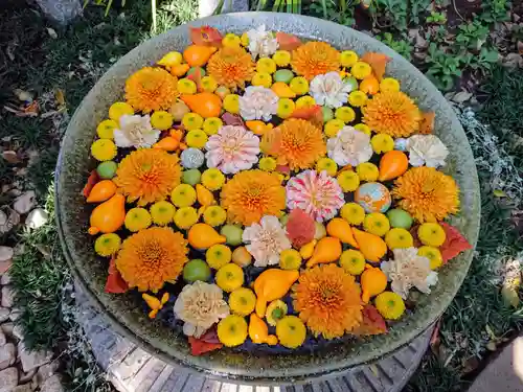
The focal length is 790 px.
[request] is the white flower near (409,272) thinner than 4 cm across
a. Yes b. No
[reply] b
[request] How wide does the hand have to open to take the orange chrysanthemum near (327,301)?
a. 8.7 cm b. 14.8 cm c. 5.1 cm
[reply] a
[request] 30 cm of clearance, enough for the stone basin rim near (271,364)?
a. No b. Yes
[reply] a
